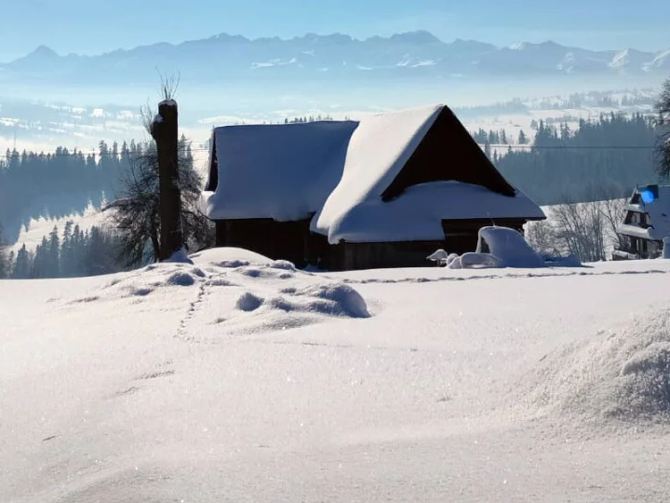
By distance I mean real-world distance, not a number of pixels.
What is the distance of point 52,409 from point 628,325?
3.48 metres

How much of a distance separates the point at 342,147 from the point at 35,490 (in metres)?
26.5

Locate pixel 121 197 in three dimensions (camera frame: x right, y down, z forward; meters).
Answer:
(-9.96, -2.54, 37.09)

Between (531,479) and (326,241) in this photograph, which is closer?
(531,479)

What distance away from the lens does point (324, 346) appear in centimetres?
618

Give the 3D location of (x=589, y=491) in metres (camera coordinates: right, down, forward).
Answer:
(1.03, 0.97, 3.22)

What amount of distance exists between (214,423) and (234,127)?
2776 cm

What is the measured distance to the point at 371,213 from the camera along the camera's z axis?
22781 millimetres

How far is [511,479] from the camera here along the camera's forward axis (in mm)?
3369

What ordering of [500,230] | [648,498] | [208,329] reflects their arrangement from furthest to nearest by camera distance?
[500,230] → [208,329] → [648,498]

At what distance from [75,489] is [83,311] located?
597 centimetres

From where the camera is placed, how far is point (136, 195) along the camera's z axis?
3528cm

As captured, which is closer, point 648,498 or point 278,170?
point 648,498

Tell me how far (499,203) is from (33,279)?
49.5ft

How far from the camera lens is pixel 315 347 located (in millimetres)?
6102

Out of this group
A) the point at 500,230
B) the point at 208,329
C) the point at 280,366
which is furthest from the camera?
the point at 500,230

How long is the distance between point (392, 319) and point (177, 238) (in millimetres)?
12395

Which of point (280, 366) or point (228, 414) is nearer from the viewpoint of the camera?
point (228, 414)

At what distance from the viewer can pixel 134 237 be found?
35406 millimetres

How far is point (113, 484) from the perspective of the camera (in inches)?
140

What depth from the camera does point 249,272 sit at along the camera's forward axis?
10562 mm

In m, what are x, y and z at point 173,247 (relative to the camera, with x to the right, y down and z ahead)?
(-3.95, -0.10, 19.48)

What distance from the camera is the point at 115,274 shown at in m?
12.6
